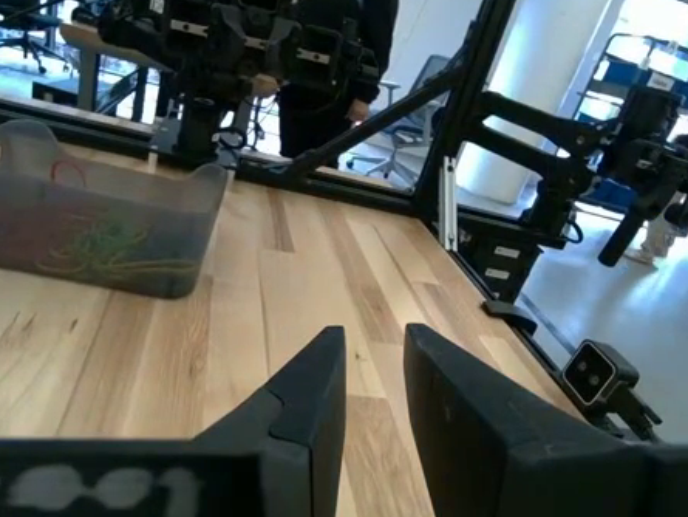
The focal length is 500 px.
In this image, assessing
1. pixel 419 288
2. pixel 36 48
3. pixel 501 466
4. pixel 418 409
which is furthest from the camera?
pixel 36 48

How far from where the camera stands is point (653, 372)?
2384 millimetres

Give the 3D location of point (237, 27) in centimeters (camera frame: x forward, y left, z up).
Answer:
(50.1, 10.8, 23.3)

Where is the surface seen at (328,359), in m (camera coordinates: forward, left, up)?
(0.087, 0.003, -0.018)

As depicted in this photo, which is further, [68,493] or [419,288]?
[419,288]

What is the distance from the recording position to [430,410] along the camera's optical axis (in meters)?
0.09

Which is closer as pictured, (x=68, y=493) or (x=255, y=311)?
(x=68, y=493)

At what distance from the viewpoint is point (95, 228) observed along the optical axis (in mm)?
392

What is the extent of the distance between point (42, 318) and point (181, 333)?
95 mm

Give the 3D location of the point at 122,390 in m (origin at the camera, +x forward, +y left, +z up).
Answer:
(0.305, 0.137, -0.082)

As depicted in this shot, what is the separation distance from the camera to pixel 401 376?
0.41 m

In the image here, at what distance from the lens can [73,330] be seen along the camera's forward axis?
13.39 inches

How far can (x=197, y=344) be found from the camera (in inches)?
14.45

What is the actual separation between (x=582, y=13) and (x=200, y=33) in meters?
3.57

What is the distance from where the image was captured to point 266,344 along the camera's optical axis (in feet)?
1.29

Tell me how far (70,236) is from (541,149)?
743mm

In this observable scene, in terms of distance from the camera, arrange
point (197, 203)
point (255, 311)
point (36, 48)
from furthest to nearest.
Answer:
point (36, 48)
point (197, 203)
point (255, 311)

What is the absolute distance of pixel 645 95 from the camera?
2.679ft

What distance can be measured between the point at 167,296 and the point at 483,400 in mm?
378

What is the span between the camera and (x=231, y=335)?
389mm

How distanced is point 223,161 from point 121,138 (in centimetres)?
14.9

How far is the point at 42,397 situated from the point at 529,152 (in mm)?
784

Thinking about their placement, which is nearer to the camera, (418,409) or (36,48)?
(418,409)
